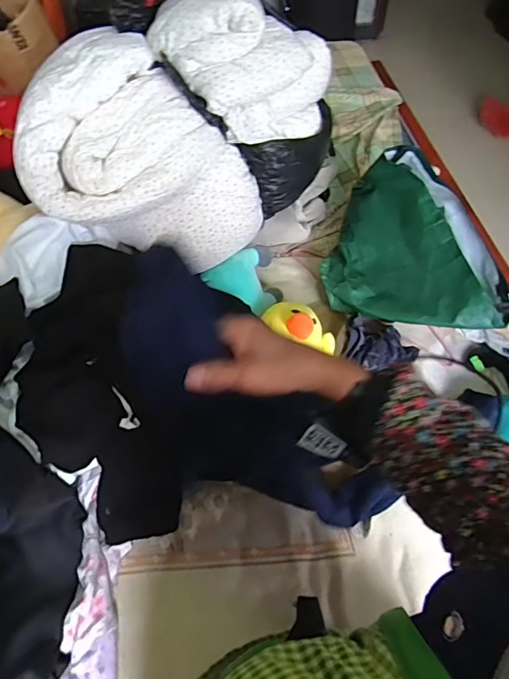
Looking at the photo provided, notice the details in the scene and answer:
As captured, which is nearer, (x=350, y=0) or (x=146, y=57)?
(x=146, y=57)

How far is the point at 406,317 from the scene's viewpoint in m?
0.929

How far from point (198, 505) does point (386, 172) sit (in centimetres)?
73.4

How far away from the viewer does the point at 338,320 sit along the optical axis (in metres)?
0.995

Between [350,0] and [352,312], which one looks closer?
[352,312]

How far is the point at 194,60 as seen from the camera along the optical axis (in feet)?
2.559

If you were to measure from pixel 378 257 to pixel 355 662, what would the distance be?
810mm

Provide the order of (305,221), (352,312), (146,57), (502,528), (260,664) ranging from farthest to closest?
(305,221), (352,312), (146,57), (502,528), (260,664)

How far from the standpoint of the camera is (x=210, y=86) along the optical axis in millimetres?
779

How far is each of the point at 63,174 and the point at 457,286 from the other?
2.408 ft

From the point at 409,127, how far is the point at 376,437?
122.4 centimetres

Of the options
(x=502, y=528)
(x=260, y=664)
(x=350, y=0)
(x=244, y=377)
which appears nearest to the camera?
(x=260, y=664)

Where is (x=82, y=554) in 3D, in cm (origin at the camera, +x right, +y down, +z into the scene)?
(-25.9, 32.5, 79.8)

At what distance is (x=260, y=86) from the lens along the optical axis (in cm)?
78.0

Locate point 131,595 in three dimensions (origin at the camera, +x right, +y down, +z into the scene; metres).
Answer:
(-0.184, 0.386, 0.792)

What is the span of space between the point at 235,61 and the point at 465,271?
0.557 m

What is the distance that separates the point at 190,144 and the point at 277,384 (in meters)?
0.537

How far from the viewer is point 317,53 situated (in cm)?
79.0

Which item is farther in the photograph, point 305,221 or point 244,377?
point 305,221

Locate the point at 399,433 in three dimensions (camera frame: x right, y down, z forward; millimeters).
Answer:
(118, 74, 385)

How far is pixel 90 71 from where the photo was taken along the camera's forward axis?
75.5cm

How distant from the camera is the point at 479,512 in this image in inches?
14.09

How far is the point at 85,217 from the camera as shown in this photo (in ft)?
2.627
